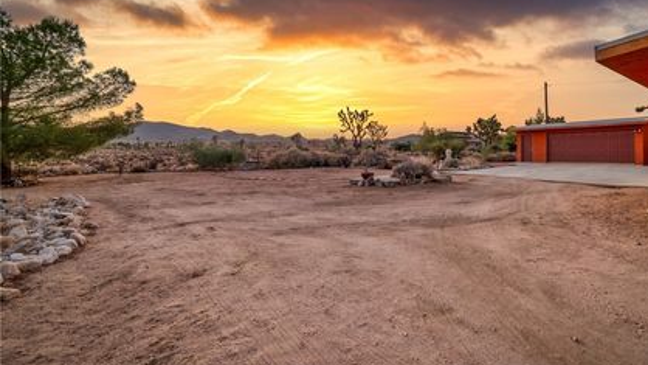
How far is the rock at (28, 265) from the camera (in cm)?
498.0
